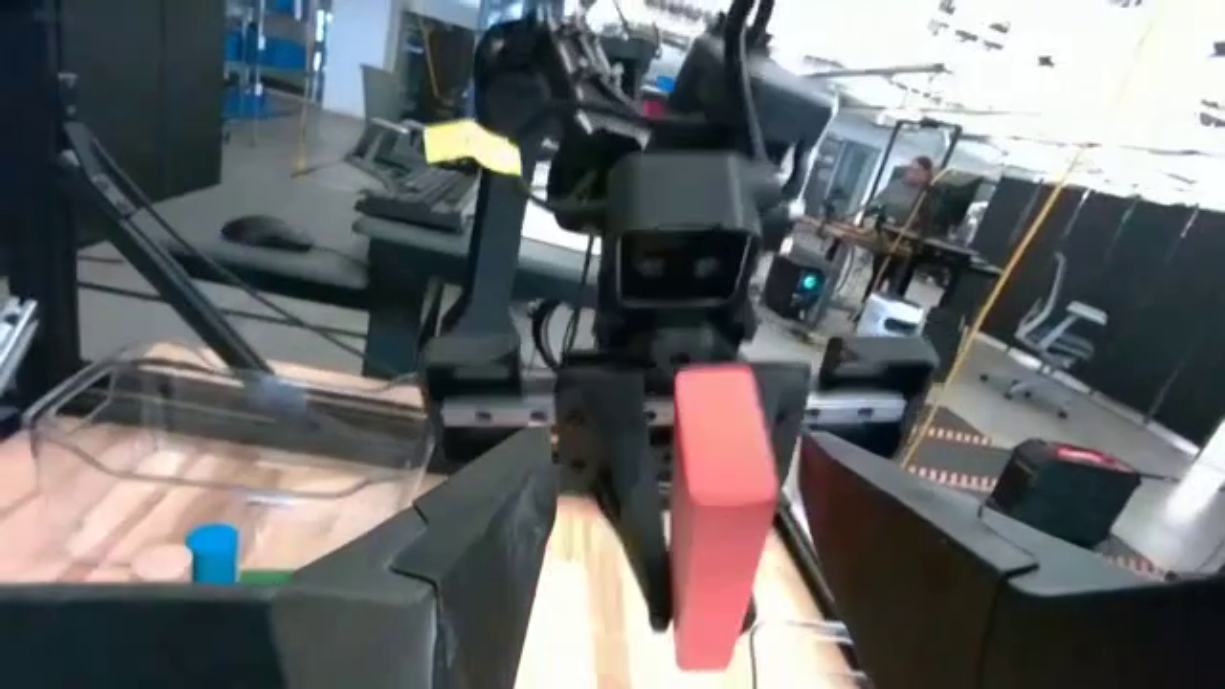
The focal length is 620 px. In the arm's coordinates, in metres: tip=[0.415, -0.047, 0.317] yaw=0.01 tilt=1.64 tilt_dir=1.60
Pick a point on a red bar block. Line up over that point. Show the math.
Red bar block: pixel (724, 481)
Spot straight below the gripper: (681, 457)
Error right in the picture ≈ 0.008 m
Error up in the picture ≈ -0.002 m
Picture right, in the arm's axes = (cos(yaw), sin(yaw)) = (cos(0.01), sin(0.01)) = (1.000, 0.010)
Picture up, in the arm's axes = (-sin(yaw), cos(yaw)) = (-0.010, 1.000)
Move = error right × picture right + error up × picture up = 0.008 × (1.000, 0.010) + (-0.002) × (-0.010, 1.000) = (0.008, -0.002) m
Goal = tip + move = (0.415, -0.047) + (0.008, -0.002) = (0.423, -0.049) m
Distance to move = √(0.008² + (-0.002)²) = 0.008 m
Lined up to begin with (within 0.02 m)? 0.008 < 0.02, so yes
